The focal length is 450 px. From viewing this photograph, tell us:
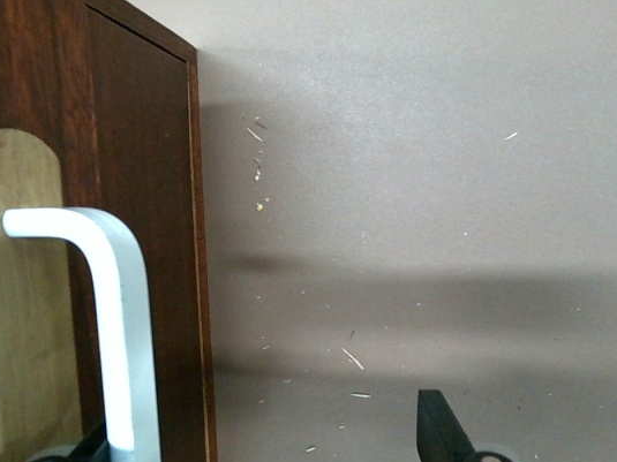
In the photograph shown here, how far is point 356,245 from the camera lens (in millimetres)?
255

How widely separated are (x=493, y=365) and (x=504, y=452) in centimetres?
5.0

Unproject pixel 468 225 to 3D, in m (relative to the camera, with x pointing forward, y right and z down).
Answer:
(0.240, 0.087, -0.003)

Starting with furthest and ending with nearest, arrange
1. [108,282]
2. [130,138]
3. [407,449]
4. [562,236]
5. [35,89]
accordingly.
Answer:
1. [407,449]
2. [562,236]
3. [130,138]
4. [35,89]
5. [108,282]

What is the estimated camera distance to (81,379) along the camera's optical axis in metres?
0.145

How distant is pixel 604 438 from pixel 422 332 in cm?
11.0

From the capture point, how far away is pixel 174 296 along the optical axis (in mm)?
242

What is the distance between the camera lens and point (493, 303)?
0.241m

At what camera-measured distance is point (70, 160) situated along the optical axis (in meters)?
0.153

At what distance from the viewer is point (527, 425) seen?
0.794 ft

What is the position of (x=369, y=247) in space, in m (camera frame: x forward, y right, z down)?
(0.253, 0.035, 0.009)

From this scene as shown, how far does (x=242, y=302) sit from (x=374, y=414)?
0.103 metres

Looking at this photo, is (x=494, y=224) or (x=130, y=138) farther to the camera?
(x=494, y=224)

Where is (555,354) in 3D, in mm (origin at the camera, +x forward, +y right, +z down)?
(236, 133, 66)

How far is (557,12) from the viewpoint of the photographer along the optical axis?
8.69 inches

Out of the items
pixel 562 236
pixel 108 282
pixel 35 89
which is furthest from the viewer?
pixel 562 236

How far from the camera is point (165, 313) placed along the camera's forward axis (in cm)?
23.3

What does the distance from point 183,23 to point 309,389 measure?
9.13 inches

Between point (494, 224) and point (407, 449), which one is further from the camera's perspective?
point (407, 449)

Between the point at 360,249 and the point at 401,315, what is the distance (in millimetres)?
44

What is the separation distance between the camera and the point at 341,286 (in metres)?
0.259

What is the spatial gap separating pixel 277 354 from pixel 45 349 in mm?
160

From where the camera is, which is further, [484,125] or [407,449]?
[407,449]
